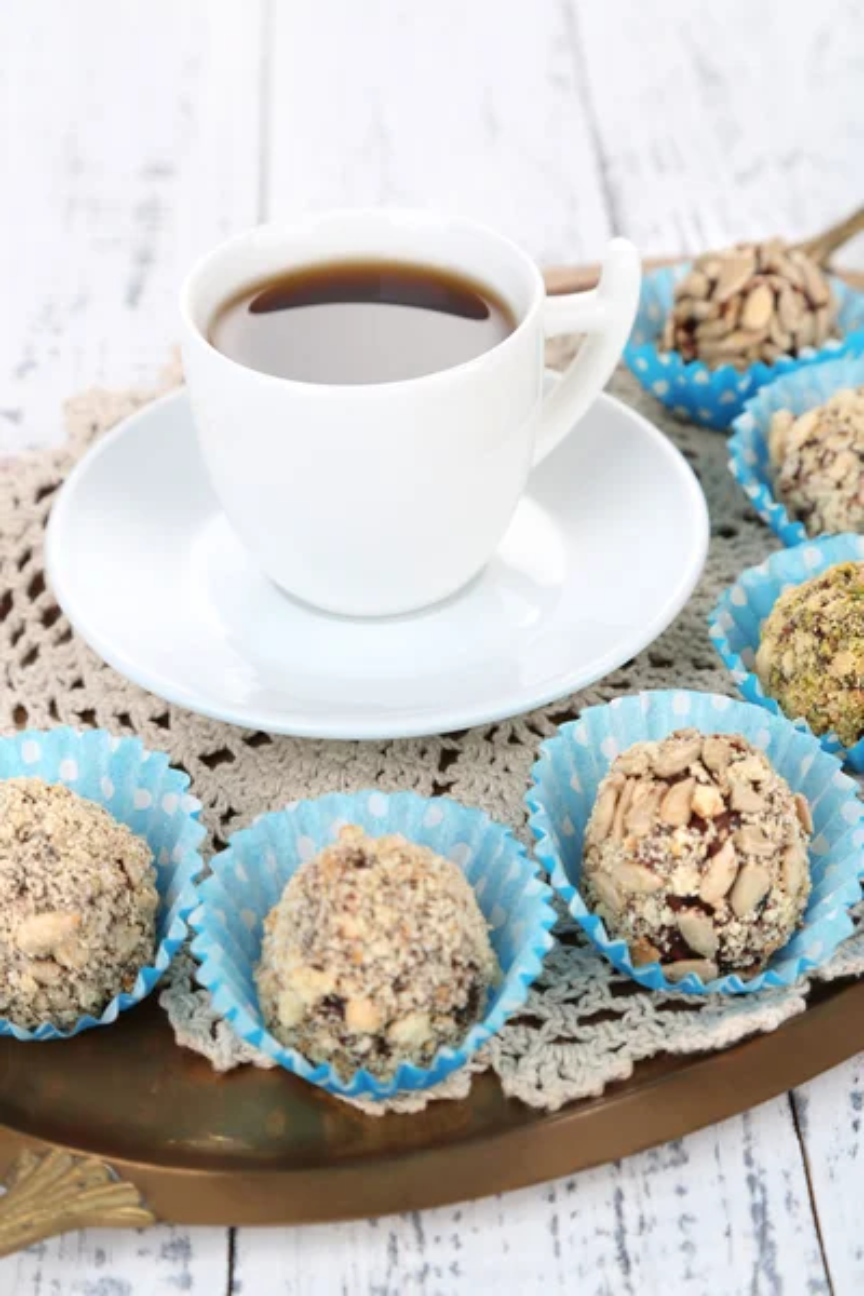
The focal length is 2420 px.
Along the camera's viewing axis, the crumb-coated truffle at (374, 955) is 405 mm out.
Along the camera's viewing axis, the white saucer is 483 mm out.
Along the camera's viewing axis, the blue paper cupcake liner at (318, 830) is 440 mm out.
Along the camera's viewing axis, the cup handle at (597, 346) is 499 mm out.
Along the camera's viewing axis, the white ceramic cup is 459 mm out.
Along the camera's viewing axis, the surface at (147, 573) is 504 mm out.
